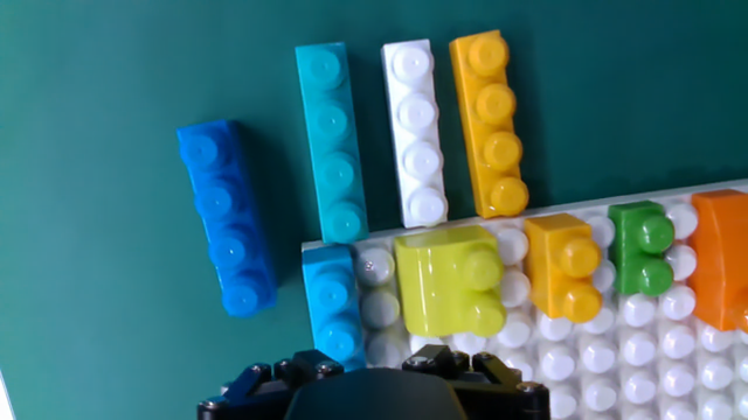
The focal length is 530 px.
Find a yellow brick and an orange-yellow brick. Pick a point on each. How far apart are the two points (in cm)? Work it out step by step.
Yellow brick: pixel (450, 267), depth ≈ 33.6 cm
Orange-yellow brick: pixel (479, 51), depth ≈ 34.0 cm
Offset in the image plane ≈ 14.0 cm
Depth offset = 34.0 - 33.6 = 0.4 cm
Distance = √(offset in the image plane² + depth offset²) = √(14.0² + 0.4²) = 14.0 cm
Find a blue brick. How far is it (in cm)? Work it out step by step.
Location: (208, 140)
Opposite edges: (203, 123), (253, 313)
Span in pixels = √((253 - 203)² + (313 - 123)²) = 196 px
Real span ≈ 11.9 cm
Distance from the camera = focal length × real span / span in pixels = 530 × 11.9 / 196 = 32.2 cm
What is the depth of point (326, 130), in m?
0.315
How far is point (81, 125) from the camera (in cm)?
35.3
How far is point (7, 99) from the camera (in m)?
0.345
